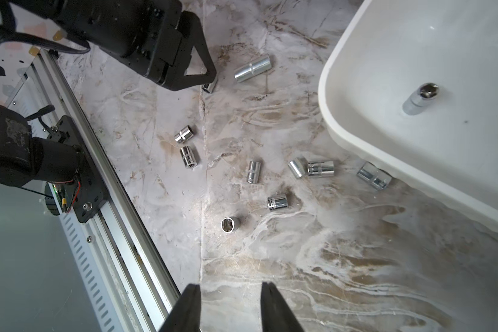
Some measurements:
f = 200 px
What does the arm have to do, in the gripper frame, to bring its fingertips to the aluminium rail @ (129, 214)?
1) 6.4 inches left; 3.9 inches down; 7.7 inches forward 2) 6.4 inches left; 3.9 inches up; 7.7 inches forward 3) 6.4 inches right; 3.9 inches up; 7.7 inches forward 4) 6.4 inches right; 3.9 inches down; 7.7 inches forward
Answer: 1
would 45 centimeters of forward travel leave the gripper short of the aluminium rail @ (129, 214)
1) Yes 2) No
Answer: 2
